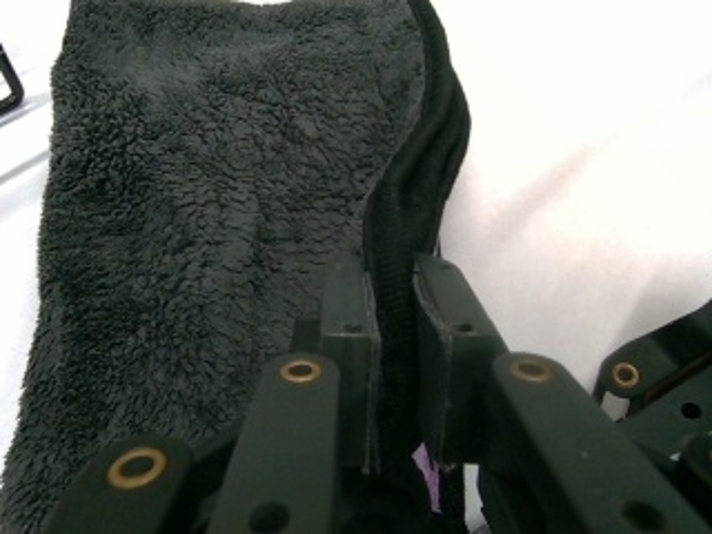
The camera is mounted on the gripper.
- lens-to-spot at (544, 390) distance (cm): 7
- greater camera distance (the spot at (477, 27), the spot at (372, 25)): spot at (477, 27)
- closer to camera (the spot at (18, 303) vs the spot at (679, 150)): spot at (18, 303)
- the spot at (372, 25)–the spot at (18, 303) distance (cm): 16
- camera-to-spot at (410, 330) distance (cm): 9
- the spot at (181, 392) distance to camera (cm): 10
